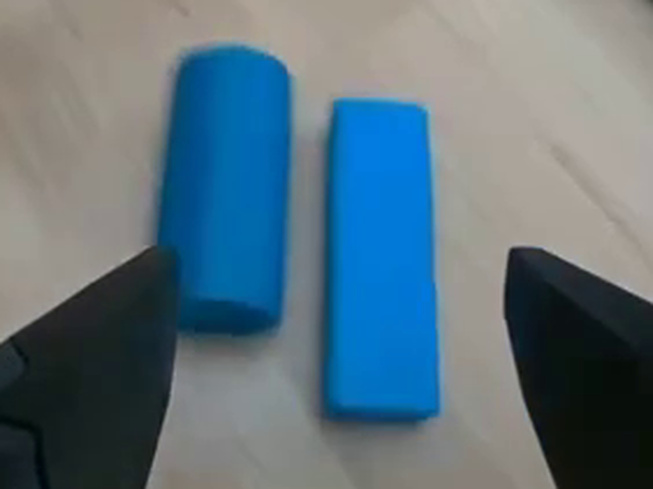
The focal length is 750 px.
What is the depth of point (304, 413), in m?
0.170
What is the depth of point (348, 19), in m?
0.221
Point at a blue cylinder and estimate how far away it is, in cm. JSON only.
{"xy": [230, 219], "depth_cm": 15.9}
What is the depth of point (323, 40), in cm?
21.7
